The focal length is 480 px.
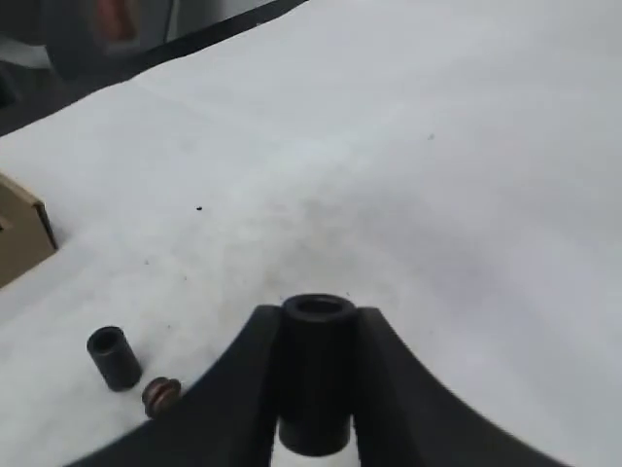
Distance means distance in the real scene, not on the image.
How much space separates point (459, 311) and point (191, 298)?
0.523ft

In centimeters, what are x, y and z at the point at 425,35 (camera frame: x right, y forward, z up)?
(14.8, 63.3, 23.2)

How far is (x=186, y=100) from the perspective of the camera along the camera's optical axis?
1.656 ft

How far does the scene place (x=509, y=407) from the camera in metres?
0.234

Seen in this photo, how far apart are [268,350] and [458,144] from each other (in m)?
0.367

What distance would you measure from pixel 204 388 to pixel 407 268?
0.794 feet

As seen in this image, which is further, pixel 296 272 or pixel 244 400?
pixel 296 272

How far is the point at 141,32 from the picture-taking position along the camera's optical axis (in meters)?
0.876

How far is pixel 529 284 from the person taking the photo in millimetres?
294

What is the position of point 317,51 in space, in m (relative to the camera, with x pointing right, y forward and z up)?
(0.007, 0.603, 0.203)

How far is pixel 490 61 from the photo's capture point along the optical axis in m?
0.559

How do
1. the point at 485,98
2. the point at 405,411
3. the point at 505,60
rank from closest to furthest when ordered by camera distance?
1. the point at 405,411
2. the point at 485,98
3. the point at 505,60

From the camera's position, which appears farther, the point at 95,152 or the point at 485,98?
the point at 485,98

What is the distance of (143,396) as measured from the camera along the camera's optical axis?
23.3cm

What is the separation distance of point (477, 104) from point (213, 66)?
30.4 centimetres

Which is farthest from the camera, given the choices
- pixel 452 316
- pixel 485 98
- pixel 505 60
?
pixel 505 60

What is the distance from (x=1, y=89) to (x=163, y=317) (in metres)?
1.790

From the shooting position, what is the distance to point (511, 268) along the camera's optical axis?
305 mm

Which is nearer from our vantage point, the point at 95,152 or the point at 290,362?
the point at 290,362

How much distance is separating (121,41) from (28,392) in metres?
0.818

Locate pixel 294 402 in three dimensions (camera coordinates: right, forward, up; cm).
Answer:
(-0.4, 10.1, -4.0)

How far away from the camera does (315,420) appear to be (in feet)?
0.332

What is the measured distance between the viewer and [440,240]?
1.071 feet
